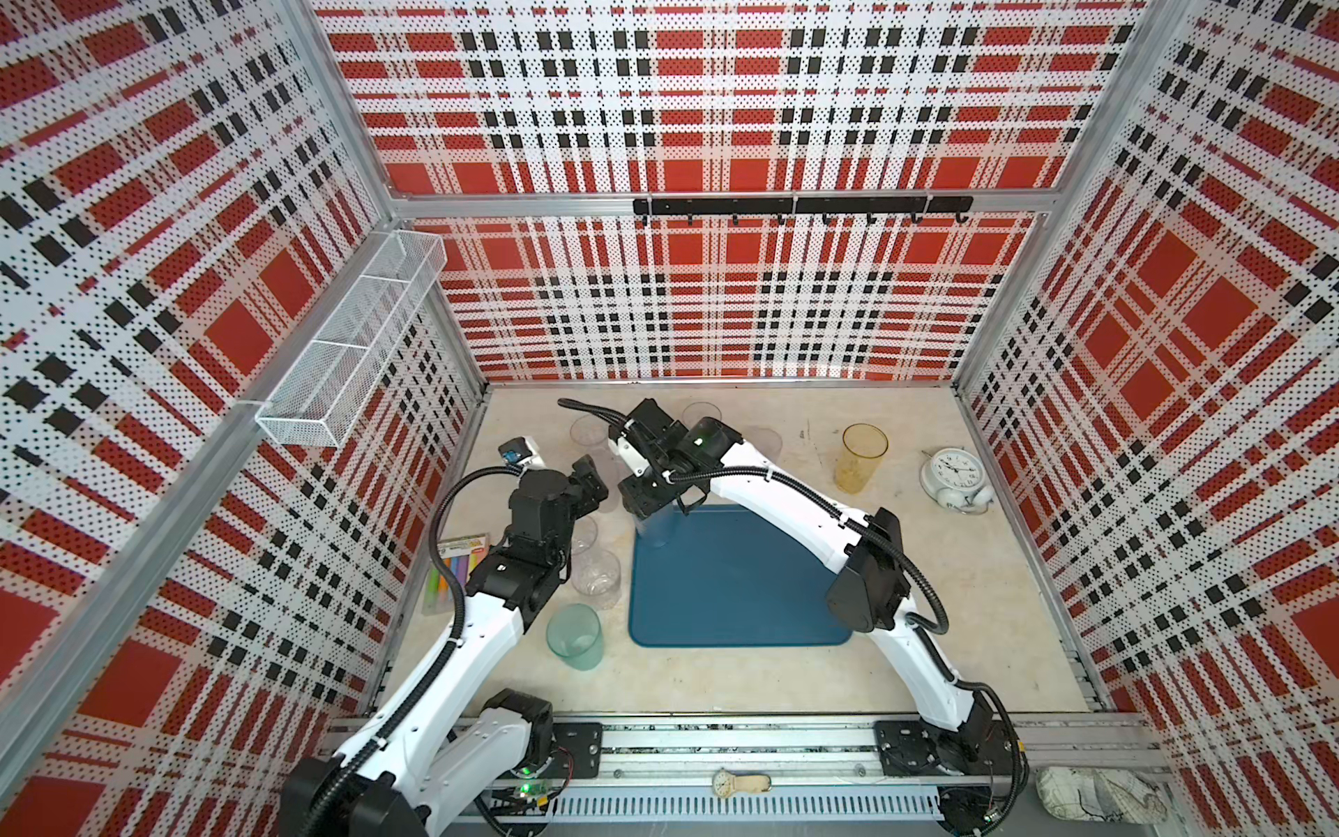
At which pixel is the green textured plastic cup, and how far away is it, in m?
(575, 637), 0.849 m
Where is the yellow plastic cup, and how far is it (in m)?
(862, 450), 0.933 m
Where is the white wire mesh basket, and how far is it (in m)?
(331, 382), 0.715 m
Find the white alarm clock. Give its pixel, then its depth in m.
(953, 478), 1.009 m
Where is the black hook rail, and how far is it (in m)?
(685, 206), 0.897 m
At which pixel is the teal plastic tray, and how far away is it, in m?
(700, 576), 0.911 m
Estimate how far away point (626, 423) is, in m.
0.655
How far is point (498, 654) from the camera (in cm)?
52.3
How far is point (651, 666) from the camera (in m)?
0.833
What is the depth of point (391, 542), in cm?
93.3
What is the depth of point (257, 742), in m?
0.655
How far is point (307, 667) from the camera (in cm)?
73.3
